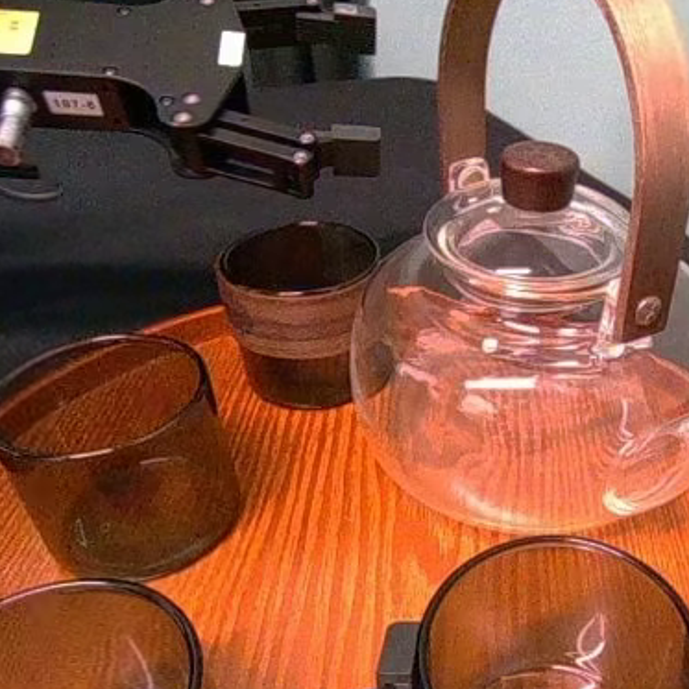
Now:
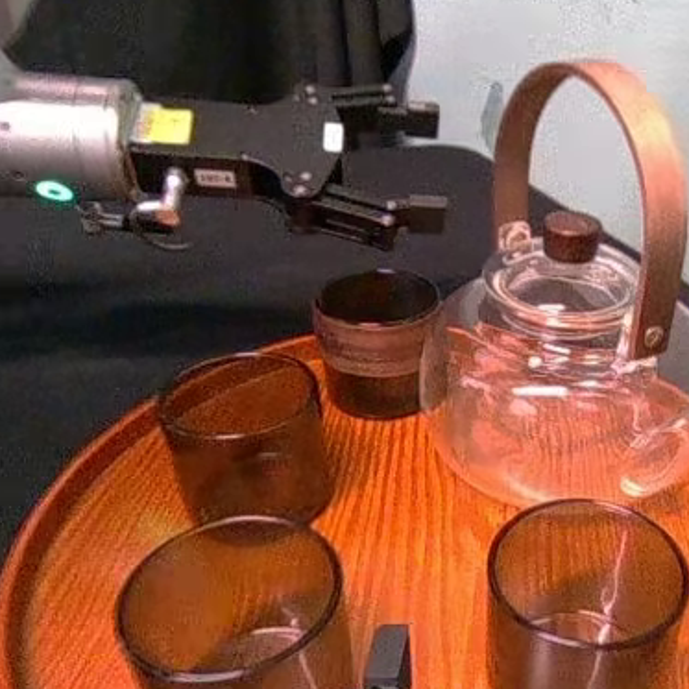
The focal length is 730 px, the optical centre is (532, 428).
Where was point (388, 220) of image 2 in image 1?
[303, 158]
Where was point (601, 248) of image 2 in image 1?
[578, 191]
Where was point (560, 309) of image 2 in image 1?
[525, 274]
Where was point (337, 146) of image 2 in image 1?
[235, 61]
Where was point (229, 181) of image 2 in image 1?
[93, 108]
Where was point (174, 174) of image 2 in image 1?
[14, 97]
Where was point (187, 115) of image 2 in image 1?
[32, 17]
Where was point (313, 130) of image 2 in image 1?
[204, 39]
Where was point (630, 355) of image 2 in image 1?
[617, 335]
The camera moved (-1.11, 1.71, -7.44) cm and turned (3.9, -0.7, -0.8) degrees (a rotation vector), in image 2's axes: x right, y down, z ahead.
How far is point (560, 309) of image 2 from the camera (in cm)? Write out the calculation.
In image 1: (525, 274)
Lens distortion: small
With the camera's turn undone = (525, 274) rotated by (-3.9, 0.7, 0.8) degrees = (536, 325)
Disparity in x = 536 - 560 = -24 px
Pixels from centre = 536 - 532 = 4 px
Depth = (focal length * move right - pixels from centre * move ahead) / disparity = (730 * (-1.11) - 4 * (-7.44)) / (-24) = (-810.3 - (-29.76)) / (-24) = -780.54 / (-24) = 32.5 cm
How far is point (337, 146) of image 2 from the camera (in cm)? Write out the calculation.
In image 1: (235, 61)
Lens distortion: small
With the camera's turn undone = (235, 61) rotated by (-3.9, 0.7, 0.8) degrees = (259, 119)
Disparity in x = 259 - 337 = -78 px
Pixels from centre = 259 - 532 = -273 px
Depth = (focal length * move right - pixels from centre * move ahead) / disparity = (730 * (-1.11) - (-273) * (-7.44)) / (-78) = (-810.3 - 2031.12) / (-78) = -2841.42 / (-78) = 36.4 cm
